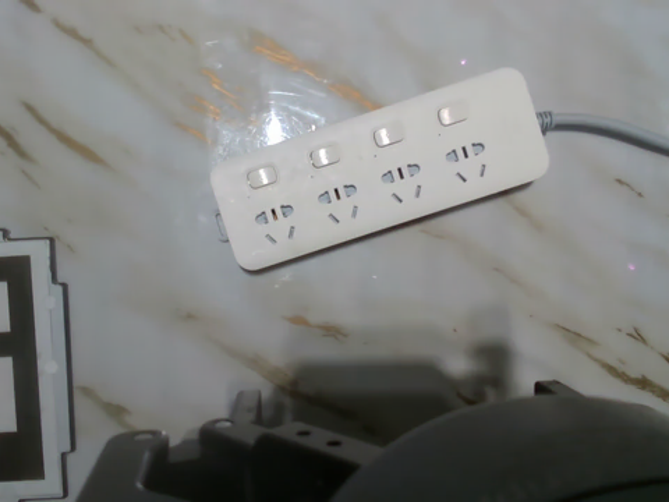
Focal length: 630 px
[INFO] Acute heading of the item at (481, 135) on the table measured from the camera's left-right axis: 18°
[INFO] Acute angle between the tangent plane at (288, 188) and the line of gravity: 89°
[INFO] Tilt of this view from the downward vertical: 4°
